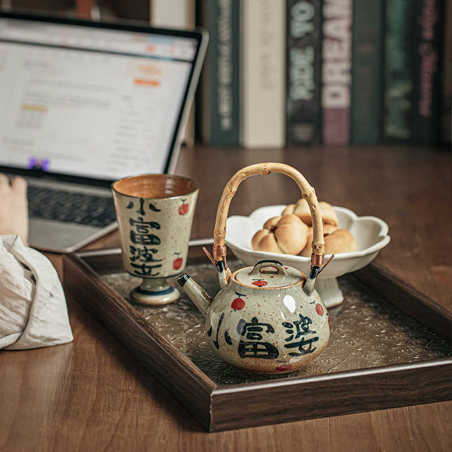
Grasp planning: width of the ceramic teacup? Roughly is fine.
69 millimetres wide.

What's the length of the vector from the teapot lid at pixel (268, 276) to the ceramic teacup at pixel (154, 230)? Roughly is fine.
I'd say 163 millimetres.

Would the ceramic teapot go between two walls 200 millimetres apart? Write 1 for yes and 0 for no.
1

